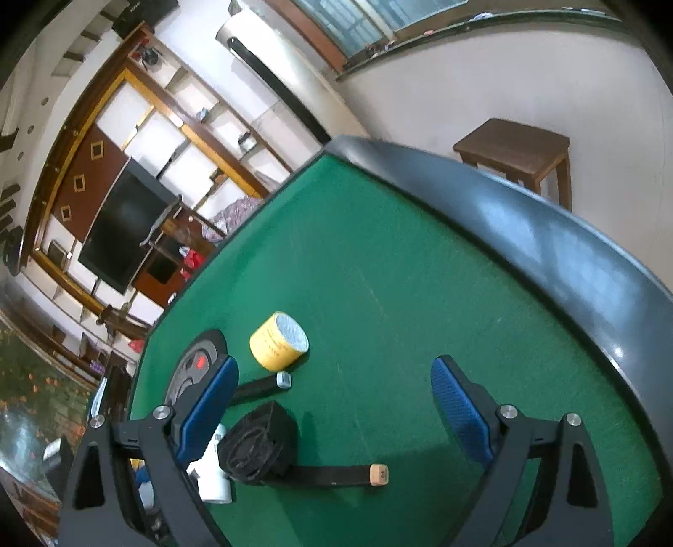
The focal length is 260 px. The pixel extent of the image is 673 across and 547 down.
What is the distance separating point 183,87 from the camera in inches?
52.89

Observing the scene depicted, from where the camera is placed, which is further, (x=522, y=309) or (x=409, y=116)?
(x=409, y=116)

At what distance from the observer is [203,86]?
4.489 ft

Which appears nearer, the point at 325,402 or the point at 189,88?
the point at 325,402

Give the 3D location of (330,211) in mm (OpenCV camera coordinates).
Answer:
(-7, -96, 338)

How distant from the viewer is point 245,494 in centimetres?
15.2

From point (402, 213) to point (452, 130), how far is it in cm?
112.6

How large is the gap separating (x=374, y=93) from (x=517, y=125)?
1016 millimetres

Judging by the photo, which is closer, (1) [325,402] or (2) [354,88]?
(1) [325,402]

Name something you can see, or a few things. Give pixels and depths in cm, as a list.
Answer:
- fan [257,446]: 13.0 cm
- yellow cylinder [278,341]: 19.0 cm
- black stick [337,476]: 11.9 cm
- wooden stool [517,147]: 55.3 cm

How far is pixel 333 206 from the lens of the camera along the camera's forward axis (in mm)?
344

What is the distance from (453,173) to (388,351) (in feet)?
0.572

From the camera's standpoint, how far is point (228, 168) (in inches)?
71.44

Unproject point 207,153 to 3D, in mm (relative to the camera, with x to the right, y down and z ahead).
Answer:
(-1027, -1039, 1710)

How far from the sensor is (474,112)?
77.5cm

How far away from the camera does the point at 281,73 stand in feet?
4.067

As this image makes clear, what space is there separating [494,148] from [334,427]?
854 mm

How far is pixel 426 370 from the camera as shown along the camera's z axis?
138mm
